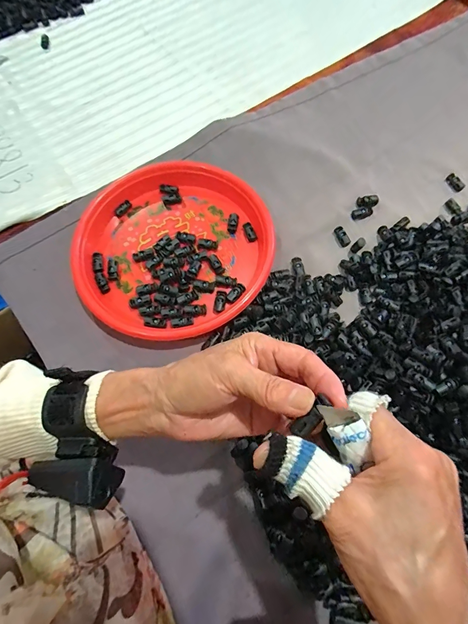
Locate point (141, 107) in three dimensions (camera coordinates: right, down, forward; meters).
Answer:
(-0.157, -0.346, 0.567)

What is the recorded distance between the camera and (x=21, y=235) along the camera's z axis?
1.554 ft

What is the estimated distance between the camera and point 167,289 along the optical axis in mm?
427

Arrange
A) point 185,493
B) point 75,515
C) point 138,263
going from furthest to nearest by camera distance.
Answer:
1. point 138,263
2. point 185,493
3. point 75,515

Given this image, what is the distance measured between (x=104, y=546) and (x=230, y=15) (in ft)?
2.814

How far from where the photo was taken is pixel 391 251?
42.0 cm

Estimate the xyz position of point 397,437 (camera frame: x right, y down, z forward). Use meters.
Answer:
(0.081, 0.062, 0.167)

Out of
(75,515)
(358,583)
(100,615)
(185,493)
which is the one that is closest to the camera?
(358,583)

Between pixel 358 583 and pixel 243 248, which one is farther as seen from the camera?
pixel 243 248

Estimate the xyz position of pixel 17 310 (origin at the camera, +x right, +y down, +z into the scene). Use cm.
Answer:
(-29.1, -0.3, 45.0)

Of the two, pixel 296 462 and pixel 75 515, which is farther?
pixel 75 515

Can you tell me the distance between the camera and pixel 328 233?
456 millimetres

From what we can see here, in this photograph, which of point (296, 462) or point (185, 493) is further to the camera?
point (185, 493)

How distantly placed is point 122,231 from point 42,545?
0.362m

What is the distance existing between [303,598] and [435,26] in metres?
0.869

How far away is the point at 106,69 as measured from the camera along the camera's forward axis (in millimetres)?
603

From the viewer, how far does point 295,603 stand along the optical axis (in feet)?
1.034

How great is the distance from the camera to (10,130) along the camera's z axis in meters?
0.557

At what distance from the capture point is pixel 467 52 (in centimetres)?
56.5

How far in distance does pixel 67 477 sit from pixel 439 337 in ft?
1.200

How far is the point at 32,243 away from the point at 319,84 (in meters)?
0.521

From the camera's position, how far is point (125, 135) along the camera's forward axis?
54.4cm

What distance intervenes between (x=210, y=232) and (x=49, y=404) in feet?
0.985
